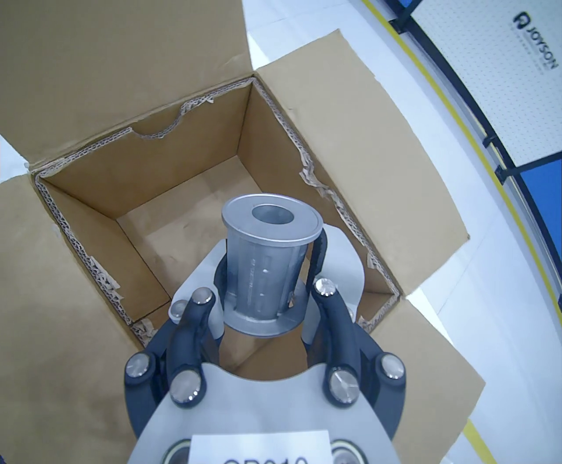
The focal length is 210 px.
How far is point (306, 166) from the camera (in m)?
0.230
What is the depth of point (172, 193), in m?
0.337
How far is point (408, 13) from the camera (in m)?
1.482
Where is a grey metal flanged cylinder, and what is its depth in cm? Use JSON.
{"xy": [263, 272], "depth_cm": 9.7}
